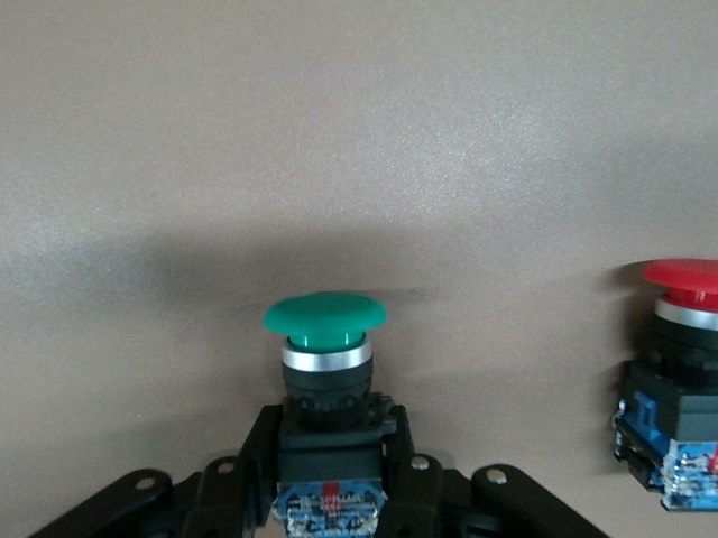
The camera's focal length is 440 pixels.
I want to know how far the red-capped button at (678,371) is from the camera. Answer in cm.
Roughly 13.8 cm.
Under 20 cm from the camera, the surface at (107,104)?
yes
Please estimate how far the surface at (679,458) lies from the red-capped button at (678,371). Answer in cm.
The distance is about 2.7 cm.
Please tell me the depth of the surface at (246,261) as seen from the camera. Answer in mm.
The camera is 152 mm from the surface at (246,261).
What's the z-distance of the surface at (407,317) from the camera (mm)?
Roughly 155 mm from the viewpoint.
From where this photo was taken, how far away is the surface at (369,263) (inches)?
I'd estimate 6.0 in.
